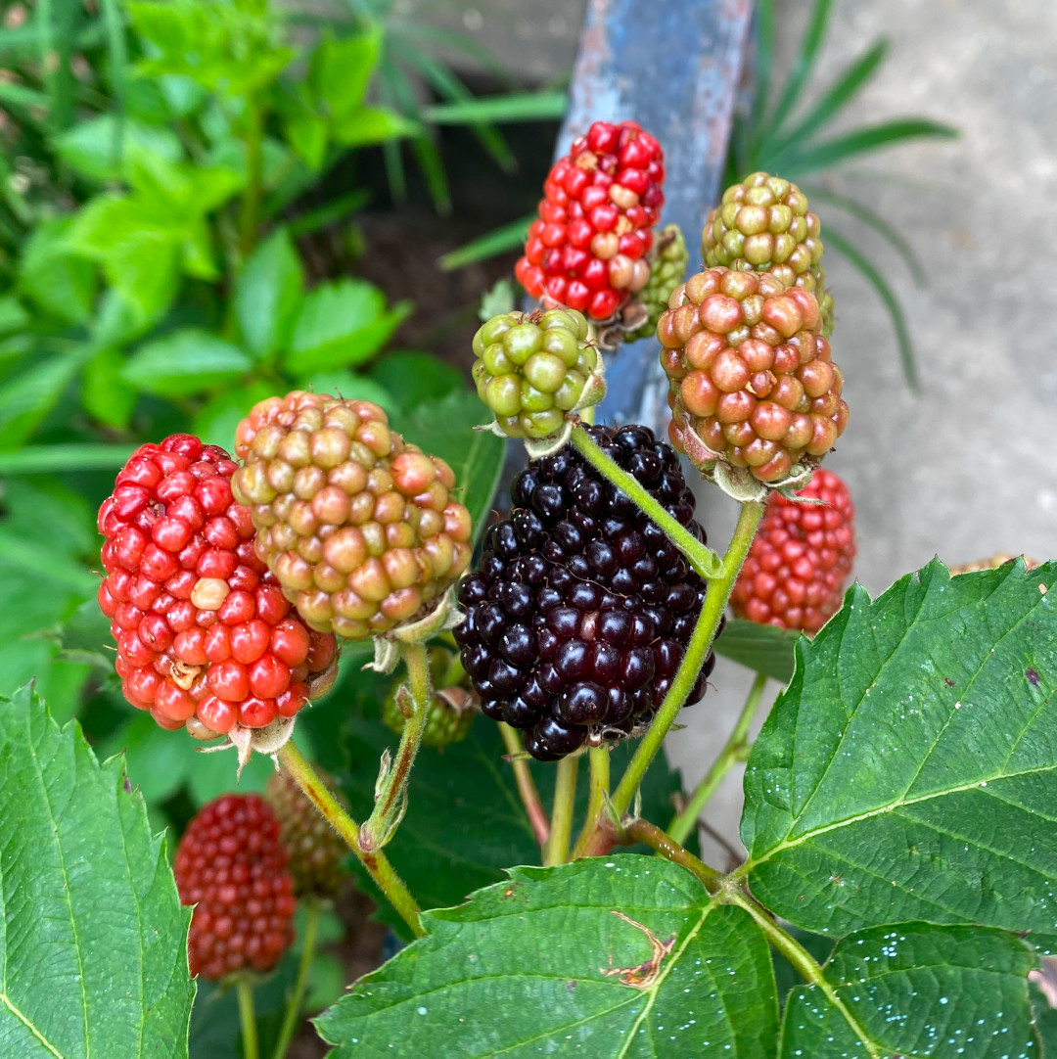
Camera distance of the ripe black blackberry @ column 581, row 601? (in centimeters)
Estimated at 11.4 cm.
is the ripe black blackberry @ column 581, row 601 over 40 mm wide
Nope
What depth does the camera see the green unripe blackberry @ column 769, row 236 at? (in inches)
It's roughly 4.4 in from the lens.
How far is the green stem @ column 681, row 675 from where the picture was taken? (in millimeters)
Its depth is about 109 mm.
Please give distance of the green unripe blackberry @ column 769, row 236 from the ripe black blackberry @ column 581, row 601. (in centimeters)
Straight line: 3.3 cm.
